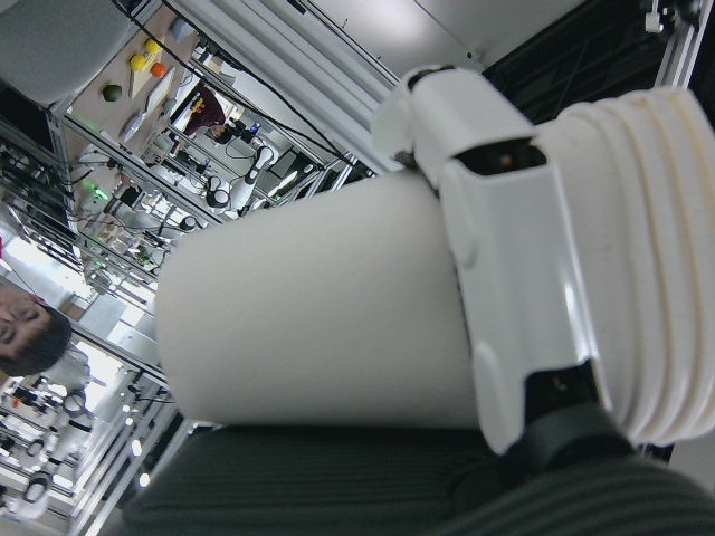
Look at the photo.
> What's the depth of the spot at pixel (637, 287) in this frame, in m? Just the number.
0.097
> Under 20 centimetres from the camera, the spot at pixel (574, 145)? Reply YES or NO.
YES
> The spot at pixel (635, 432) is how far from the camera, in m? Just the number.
0.104
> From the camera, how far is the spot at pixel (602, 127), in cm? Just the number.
10.1
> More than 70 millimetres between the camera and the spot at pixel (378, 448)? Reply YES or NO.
YES
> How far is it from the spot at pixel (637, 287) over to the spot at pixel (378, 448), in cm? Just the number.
6.3
